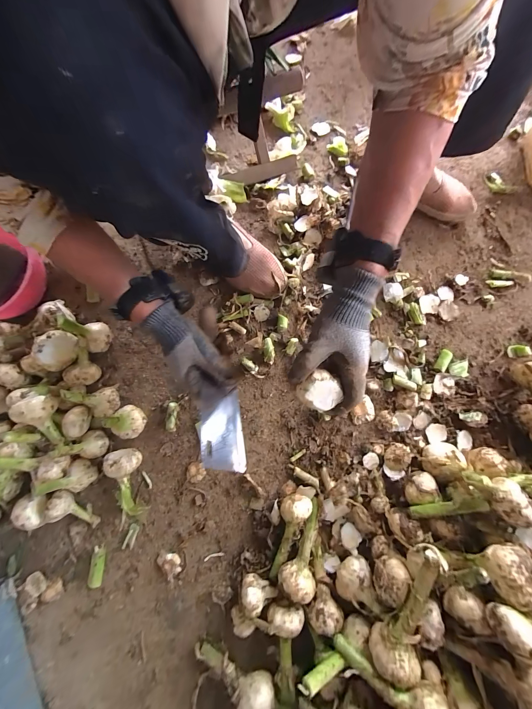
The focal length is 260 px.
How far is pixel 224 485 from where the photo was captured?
0.469 metres

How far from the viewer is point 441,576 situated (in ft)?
1.056

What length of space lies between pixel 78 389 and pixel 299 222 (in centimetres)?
53.6

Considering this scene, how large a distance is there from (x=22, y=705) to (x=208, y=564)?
30.2 centimetres

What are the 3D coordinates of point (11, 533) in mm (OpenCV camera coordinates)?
(-441, 311, 449)

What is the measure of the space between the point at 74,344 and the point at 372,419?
55.9cm

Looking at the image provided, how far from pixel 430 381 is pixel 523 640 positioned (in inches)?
12.68

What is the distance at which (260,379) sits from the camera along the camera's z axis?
50.0cm

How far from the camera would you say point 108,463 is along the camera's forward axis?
1.406ft

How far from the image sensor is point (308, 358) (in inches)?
11.03

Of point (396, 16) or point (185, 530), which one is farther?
point (185, 530)

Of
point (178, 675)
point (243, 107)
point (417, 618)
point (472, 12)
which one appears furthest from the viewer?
point (178, 675)

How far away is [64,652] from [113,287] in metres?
0.587

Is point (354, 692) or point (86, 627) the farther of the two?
point (86, 627)

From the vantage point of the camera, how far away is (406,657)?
0.313 meters

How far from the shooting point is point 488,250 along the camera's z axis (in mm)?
526

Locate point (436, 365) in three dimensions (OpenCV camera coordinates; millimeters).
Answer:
(315, 20, 479)

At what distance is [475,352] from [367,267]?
379 millimetres

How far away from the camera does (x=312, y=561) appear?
42.0 cm

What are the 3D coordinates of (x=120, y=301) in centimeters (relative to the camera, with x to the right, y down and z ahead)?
(-18.3, -6.6, 32.6)

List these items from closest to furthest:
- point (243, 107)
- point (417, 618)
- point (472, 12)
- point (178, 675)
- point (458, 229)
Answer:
point (472, 12) < point (417, 618) < point (243, 107) < point (178, 675) < point (458, 229)

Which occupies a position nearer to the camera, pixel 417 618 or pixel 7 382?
pixel 417 618

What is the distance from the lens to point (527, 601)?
289 mm
